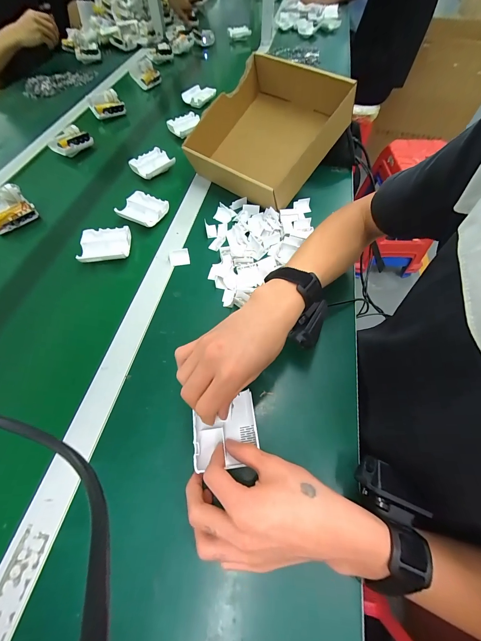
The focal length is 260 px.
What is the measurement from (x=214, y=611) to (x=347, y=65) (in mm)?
1783

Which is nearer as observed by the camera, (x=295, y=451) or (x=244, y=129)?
(x=295, y=451)

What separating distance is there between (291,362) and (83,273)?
0.379m

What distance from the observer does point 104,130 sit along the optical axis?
71.8 centimetres

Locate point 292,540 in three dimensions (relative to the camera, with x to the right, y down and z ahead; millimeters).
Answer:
(42, 176, 208)

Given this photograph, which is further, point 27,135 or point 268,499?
point 27,135

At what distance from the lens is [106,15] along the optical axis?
95.9 cm

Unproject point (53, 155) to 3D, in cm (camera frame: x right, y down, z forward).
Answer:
(-43.2, -38.1, 60.2)

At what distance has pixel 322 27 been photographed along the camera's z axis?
3.221 ft

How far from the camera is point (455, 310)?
0.206 meters

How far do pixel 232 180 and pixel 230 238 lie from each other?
0.391ft

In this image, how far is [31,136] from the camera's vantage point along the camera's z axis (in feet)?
2.809

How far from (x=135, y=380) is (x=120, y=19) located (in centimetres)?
131.4

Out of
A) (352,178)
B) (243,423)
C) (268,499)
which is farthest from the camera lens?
(352,178)

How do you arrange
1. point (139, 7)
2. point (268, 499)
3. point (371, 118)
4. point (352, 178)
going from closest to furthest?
point (268, 499), point (352, 178), point (139, 7), point (371, 118)

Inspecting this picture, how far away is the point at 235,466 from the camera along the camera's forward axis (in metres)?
0.280

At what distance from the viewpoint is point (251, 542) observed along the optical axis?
0.211 meters

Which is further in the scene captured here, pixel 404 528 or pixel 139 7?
pixel 139 7

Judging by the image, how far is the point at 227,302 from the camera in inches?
15.71

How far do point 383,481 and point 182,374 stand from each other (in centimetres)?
21.6

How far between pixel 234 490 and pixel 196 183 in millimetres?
537

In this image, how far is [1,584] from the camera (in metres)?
0.244

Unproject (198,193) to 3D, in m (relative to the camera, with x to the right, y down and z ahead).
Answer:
(-0.084, -0.257, 0.525)
